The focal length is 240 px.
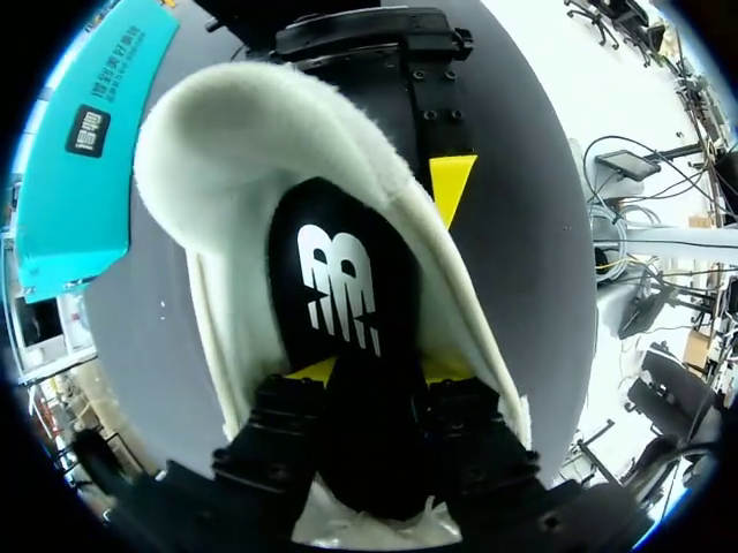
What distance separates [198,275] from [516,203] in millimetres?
173

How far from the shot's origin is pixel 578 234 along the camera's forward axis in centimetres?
12.5

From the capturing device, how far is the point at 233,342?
0.084 metres

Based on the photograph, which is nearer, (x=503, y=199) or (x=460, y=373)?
(x=460, y=373)

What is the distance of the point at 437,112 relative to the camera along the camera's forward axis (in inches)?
3.26

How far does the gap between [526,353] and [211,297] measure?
183 millimetres

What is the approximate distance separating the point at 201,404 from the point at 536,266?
30.0 cm

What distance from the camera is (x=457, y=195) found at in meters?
0.093

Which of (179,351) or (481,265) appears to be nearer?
(481,265)

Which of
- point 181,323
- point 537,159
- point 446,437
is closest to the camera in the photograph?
point 446,437

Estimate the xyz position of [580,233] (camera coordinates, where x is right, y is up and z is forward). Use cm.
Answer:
(14.7, 2.7, 12.5)

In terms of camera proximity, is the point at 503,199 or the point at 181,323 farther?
the point at 181,323

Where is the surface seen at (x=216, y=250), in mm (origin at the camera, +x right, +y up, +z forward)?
(-64, 8, 83)

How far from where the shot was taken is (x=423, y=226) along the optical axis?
0.074m

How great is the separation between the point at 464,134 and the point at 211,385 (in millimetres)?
244

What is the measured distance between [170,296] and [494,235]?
0.815ft

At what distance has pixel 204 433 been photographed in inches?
6.56

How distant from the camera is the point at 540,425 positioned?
0.139 m

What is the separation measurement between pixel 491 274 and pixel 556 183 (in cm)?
8.3

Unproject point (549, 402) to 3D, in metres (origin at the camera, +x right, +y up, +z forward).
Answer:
(0.142, -0.107, 0.137)

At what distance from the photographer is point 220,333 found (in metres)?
0.083

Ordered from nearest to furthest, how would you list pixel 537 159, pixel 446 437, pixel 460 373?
pixel 446 437 → pixel 460 373 → pixel 537 159

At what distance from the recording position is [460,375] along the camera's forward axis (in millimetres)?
84
